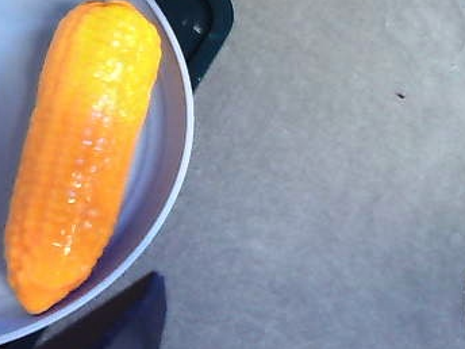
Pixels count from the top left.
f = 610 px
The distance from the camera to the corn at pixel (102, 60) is 26 cm.
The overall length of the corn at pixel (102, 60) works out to 14 cm.
